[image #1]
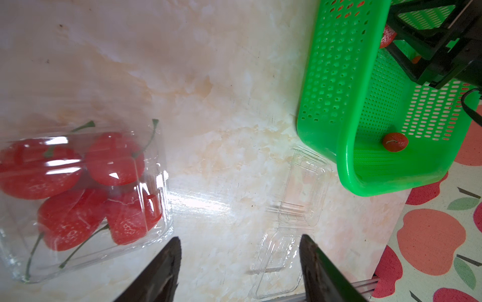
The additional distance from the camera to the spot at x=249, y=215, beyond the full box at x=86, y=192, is 4.7 inches.
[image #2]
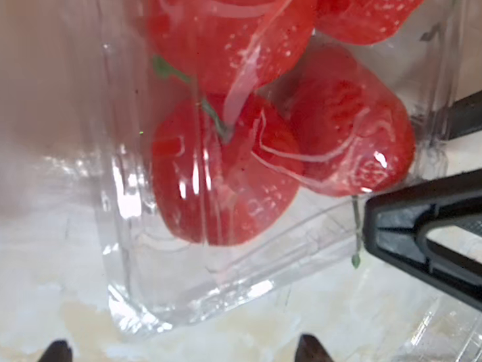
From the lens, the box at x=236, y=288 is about 7.0 inches away.
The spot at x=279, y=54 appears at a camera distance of 4.2 inches.
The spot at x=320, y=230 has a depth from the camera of 7.4 inches.
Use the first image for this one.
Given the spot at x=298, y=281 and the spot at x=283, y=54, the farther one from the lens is the spot at x=298, y=281.
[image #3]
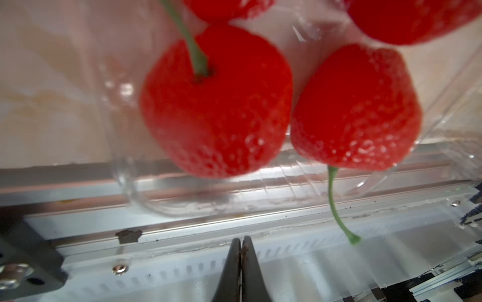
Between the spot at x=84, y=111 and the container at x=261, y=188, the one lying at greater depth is the container at x=261, y=188.
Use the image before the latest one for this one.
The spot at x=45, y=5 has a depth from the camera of 3.8 inches.
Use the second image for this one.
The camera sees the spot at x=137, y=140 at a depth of 5.0 inches.
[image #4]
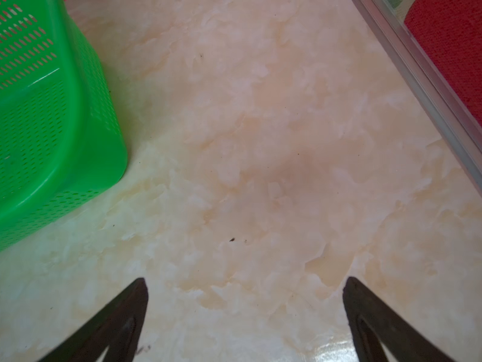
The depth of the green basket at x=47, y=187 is 5.7 inches.
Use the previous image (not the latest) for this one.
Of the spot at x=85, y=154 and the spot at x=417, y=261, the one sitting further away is the spot at x=417, y=261.
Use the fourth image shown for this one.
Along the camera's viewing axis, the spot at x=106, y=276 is 8.6 inches out.
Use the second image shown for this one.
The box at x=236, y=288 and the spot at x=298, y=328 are 1.8 inches apart.
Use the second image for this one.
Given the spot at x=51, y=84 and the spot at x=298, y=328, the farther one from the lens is the spot at x=298, y=328.
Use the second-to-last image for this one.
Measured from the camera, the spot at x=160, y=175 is 3.4 inches away.
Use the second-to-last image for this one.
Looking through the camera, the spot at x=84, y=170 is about 2.9 inches away.
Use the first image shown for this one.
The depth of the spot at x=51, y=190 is 4.4 inches.
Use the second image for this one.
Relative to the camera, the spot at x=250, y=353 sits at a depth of 7.9 inches.
